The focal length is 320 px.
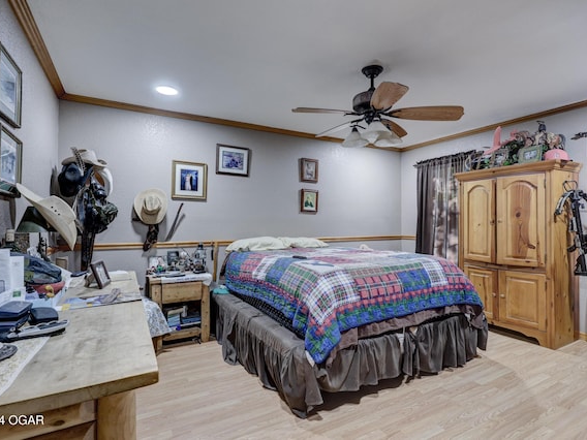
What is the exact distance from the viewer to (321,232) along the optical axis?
15.7 feet

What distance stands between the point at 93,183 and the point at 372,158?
3910 mm

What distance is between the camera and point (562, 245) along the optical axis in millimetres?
3259

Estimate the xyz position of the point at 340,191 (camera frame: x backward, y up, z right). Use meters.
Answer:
(-4.97, 0.44, 0.73)

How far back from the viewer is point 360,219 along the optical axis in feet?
16.9

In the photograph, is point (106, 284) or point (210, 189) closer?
point (106, 284)

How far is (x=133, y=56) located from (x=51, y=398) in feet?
8.31

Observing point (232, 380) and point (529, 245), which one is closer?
point (232, 380)

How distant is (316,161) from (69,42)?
3.10 m

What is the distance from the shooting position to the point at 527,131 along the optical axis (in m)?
3.58

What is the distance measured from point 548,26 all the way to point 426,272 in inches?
73.6

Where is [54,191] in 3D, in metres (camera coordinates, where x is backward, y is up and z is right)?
(-3.06, 0.27, -2.23)

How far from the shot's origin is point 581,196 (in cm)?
312

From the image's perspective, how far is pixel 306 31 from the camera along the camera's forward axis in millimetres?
2157

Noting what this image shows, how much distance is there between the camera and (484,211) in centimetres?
374

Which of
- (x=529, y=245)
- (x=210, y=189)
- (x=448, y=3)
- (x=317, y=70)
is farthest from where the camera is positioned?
(x=210, y=189)

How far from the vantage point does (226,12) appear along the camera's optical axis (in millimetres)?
1988

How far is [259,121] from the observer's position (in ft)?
13.4

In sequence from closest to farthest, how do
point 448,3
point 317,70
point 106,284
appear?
1. point 448,3
2. point 106,284
3. point 317,70

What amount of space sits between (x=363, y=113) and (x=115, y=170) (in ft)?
8.67

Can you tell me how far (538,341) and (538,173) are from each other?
5.60ft

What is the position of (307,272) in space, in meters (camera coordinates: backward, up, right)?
(-2.40, -0.39, 0.11)

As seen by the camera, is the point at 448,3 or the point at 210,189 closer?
the point at 448,3
